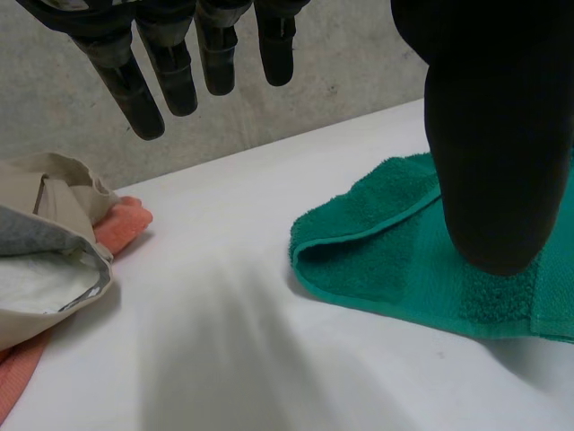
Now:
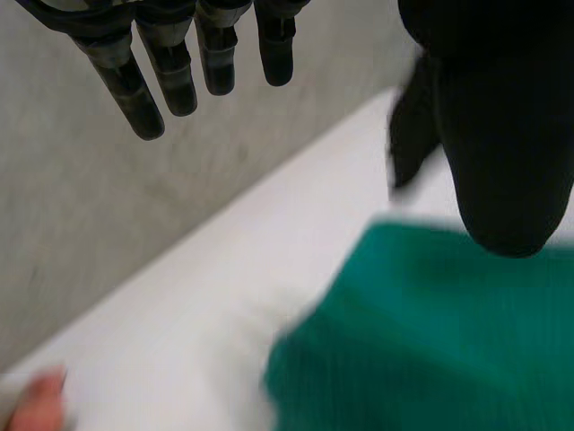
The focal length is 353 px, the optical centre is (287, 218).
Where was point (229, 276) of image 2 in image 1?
[297, 178]
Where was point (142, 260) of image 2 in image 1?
[213, 154]
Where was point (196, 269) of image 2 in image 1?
[266, 169]
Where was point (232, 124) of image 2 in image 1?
[332, 62]
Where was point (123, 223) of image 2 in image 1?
[210, 114]
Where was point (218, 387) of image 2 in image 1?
[278, 239]
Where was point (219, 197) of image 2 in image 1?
[296, 125]
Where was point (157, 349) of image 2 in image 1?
[224, 209]
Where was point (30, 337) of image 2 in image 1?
[107, 181]
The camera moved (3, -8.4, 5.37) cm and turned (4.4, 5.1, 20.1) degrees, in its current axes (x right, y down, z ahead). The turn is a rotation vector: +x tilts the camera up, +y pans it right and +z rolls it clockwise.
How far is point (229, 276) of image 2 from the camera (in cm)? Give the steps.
Same point in image 1: (297, 178)
Lens distortion: small
Corrected for the turn = (297, 178) rotated by (-4.4, -5.1, -20.1) degrees = (257, 209)
Parallax in y = 209 − 276 = -67 px
Pixels from centre = 209 − 218 = -9 px
Depth = (focal length × move down − pixels from centre × move ahead) / parallax = (353 × (-8.4) − (-9) × 5.37) / (-67) = (-2965.2 − (-48.33)) / (-67) = -2916.87 / (-67) = 43.5 cm
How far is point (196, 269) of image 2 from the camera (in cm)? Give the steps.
Same point in image 1: (266, 169)
Lens distortion: small
Corrected for the turn = (266, 169) rotated by (-4.4, -5.1, -20.1) degrees = (224, 211)
Parallax in y = 211 − 269 = -58 px
Pixels from centre = 211 − 218 = -7 px
Depth = (focal length × move down − pixels from centre × move ahead) / parallax = (353 × (-8.4) − (-7) × 5.37) / (-58) = (-2965.2 − (-37.59)) / (-58) = -2927.61 / (-58) = 50.5 cm
